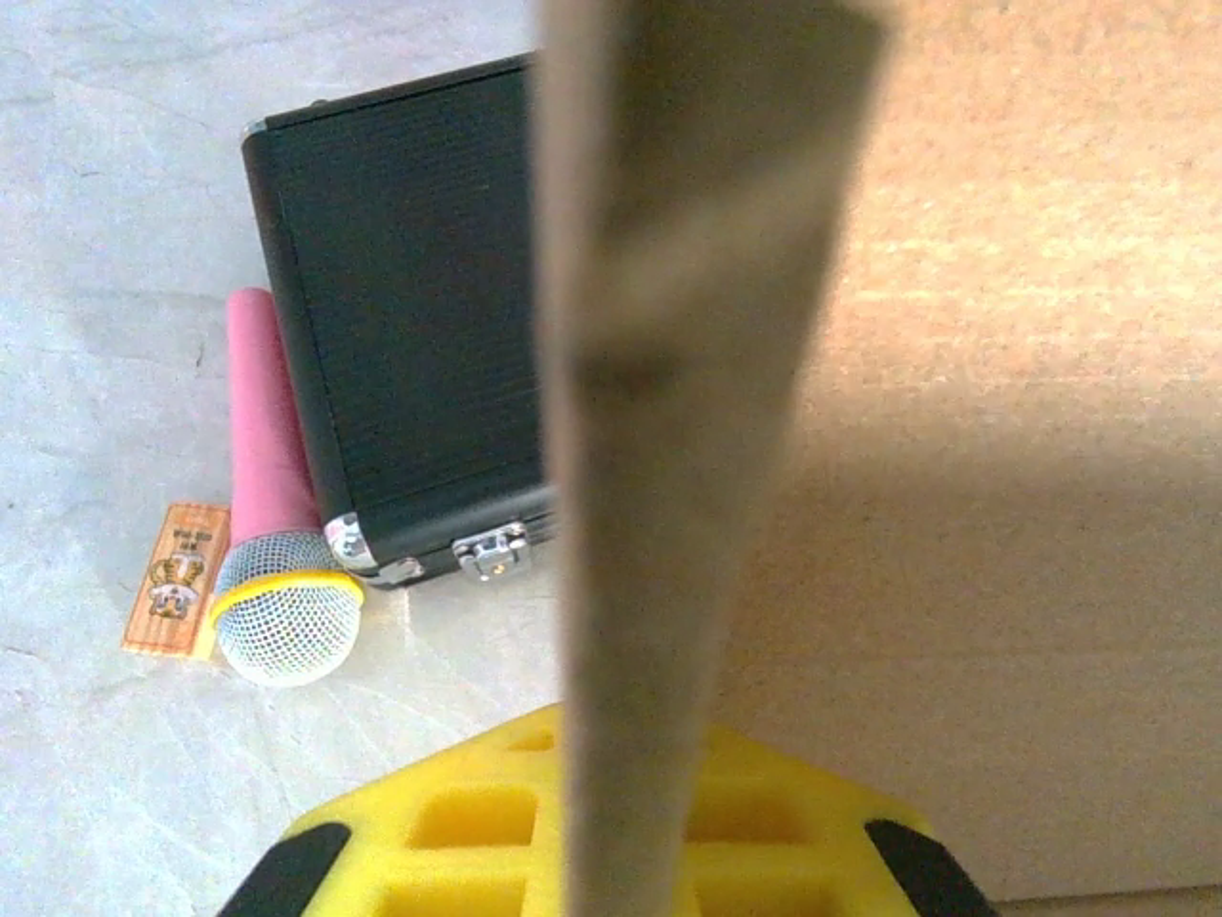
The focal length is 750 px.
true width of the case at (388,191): 9.2 cm.
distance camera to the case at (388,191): 29.8 cm.
